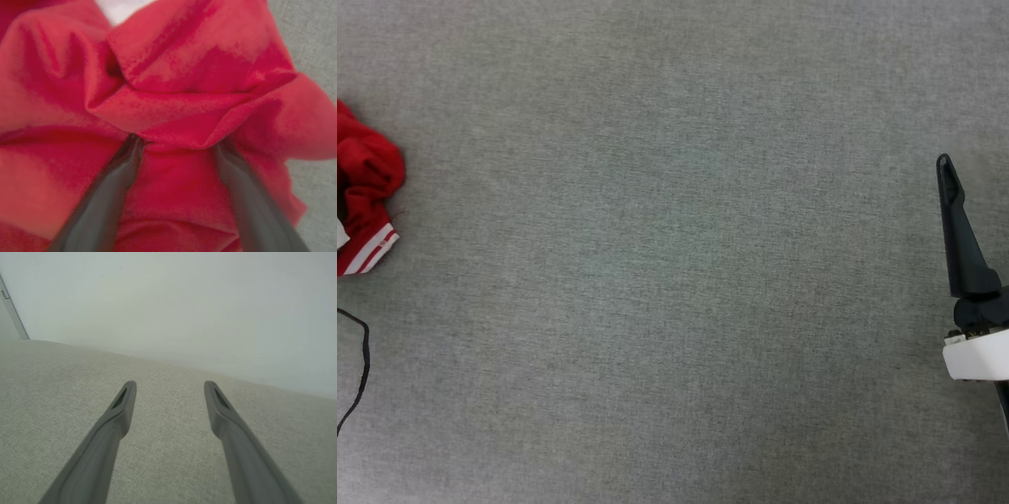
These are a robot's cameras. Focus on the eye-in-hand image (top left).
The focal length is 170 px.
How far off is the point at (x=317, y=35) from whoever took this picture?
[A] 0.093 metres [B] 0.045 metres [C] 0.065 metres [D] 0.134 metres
[A] 0.093 metres
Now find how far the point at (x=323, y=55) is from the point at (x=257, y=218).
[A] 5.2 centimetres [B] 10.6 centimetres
[B] 10.6 centimetres
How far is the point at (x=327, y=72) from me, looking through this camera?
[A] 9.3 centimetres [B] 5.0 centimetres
[A] 9.3 centimetres
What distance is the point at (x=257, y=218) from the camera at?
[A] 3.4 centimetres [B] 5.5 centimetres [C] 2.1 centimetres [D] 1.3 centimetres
[B] 5.5 centimetres
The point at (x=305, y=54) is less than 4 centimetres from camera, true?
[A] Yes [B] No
[B] No
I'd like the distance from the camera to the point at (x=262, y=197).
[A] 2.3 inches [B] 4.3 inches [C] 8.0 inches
[A] 2.3 inches
